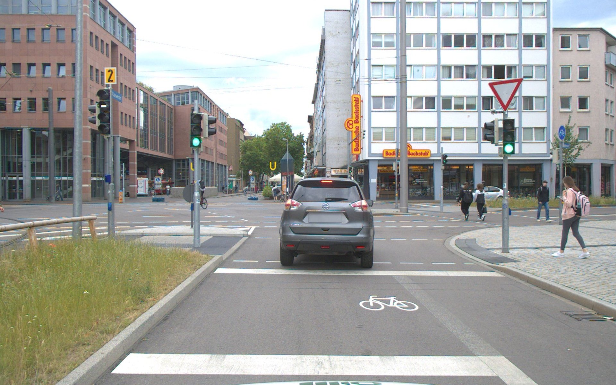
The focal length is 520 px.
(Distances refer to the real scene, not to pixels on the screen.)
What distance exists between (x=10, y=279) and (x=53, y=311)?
980 millimetres

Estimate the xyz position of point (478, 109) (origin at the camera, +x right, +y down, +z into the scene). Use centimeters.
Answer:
(1569, -719, 4910)

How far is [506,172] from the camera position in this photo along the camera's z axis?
60.2m

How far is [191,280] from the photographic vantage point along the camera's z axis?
7694 mm

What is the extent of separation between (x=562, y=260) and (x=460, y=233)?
24.9ft

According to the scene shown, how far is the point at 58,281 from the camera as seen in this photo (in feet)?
18.6

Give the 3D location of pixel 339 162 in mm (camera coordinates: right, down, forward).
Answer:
(3282, -3167, 63235)

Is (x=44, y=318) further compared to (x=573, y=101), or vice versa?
(x=573, y=101)

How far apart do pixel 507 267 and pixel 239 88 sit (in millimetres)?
23250

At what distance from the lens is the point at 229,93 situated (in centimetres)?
3134

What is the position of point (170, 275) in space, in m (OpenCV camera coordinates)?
(-2.23, 1.29, 8.13)

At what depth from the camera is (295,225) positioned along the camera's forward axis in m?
9.20

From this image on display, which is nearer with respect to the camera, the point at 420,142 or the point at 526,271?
the point at 526,271

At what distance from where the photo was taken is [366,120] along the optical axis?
48921 mm

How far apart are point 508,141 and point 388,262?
42.5 m

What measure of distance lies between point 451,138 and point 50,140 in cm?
3745

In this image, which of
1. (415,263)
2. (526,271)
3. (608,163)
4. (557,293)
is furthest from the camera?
(608,163)

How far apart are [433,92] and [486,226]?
30.2 metres

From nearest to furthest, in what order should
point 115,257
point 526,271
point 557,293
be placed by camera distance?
point 115,257 → point 557,293 → point 526,271

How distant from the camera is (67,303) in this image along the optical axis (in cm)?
532

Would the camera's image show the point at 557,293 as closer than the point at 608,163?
Yes

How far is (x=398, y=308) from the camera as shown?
6.64m

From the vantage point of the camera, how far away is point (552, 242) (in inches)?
561
